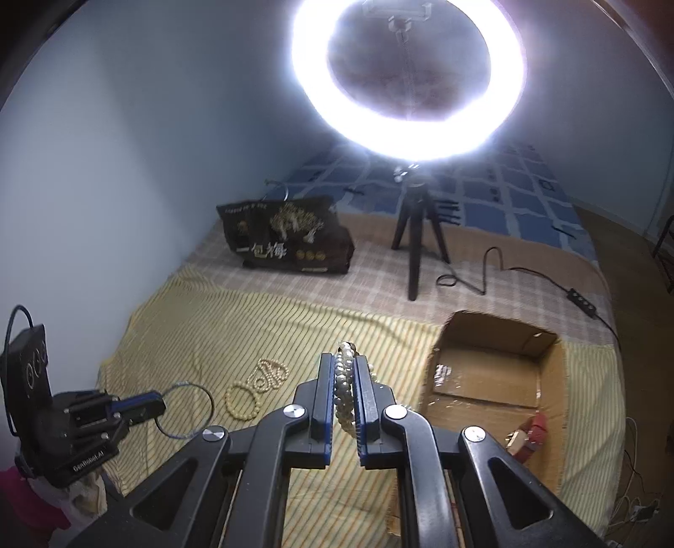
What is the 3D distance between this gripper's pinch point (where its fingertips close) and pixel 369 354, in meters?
0.230

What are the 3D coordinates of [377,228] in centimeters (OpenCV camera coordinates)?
(8.2, -13.8, 54.0)

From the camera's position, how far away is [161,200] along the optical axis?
0.484 meters

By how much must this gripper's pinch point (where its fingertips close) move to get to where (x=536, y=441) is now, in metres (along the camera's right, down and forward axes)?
(0.203, 0.117, 0.046)

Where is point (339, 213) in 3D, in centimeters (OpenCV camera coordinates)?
(0.3, -19.2, 60.6)

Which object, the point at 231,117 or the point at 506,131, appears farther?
the point at 506,131

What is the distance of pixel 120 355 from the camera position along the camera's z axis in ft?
1.347

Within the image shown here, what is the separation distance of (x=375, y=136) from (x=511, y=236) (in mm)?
409

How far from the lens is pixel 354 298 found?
423 millimetres

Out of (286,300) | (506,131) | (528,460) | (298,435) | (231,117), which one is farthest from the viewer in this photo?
(506,131)

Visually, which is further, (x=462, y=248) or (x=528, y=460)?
(x=462, y=248)

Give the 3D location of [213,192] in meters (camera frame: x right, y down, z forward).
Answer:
(-0.349, -0.280, 0.626)

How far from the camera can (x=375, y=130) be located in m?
0.274

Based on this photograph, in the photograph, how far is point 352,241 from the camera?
0.475 metres

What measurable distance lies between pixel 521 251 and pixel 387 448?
20.85 inches

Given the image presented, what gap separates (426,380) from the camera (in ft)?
0.835

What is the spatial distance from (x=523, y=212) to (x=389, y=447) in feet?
2.404

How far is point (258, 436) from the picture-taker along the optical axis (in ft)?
0.209

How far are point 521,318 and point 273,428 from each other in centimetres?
41.4

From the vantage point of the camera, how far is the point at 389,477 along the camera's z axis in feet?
0.779

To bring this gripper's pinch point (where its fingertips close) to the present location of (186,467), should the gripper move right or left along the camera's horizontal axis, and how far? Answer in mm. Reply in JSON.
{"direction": "left", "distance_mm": 43}

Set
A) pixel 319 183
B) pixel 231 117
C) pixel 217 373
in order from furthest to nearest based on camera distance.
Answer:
pixel 319 183
pixel 231 117
pixel 217 373

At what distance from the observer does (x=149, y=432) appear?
299 millimetres

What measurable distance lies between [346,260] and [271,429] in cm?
40.6

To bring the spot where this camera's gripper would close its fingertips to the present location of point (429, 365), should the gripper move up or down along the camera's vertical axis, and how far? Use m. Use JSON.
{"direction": "down", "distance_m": 0.042}

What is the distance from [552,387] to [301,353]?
1.164 feet
